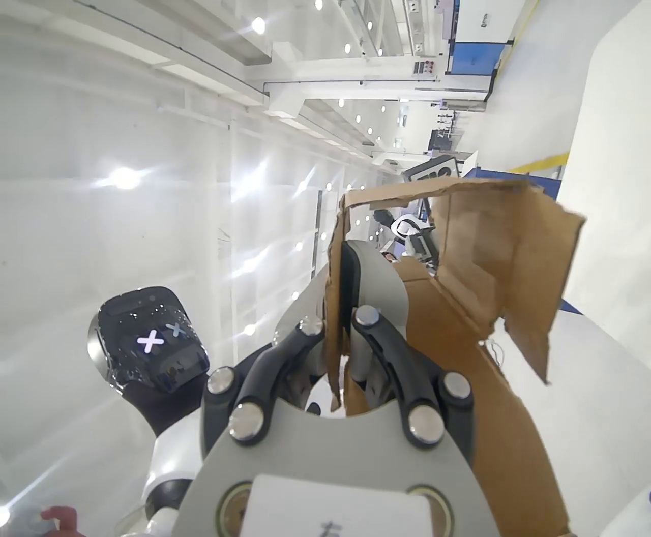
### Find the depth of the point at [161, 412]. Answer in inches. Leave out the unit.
14.8

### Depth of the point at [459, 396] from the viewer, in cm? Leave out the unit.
6.5

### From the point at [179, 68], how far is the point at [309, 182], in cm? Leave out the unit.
338.4

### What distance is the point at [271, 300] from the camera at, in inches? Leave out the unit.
204.9

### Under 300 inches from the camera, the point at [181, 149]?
Yes.

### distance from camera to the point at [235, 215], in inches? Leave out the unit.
168.0

